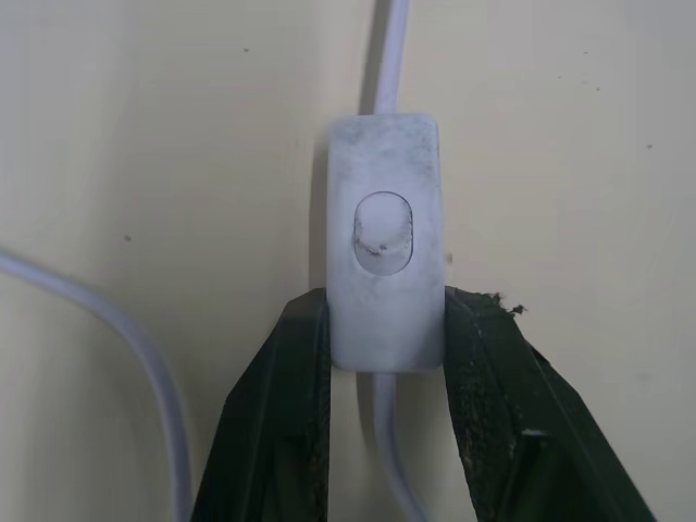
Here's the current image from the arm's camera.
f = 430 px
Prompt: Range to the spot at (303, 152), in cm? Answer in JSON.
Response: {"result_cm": 11.0}

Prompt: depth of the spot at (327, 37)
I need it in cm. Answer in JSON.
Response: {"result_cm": 11.5}

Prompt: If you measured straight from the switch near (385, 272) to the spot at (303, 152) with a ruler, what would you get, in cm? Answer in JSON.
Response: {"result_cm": 4.3}

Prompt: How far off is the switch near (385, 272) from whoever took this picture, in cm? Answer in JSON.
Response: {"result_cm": 8.6}

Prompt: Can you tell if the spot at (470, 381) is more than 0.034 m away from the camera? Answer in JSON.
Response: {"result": true}

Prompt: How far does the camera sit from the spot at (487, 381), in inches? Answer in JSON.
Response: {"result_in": 2.6}

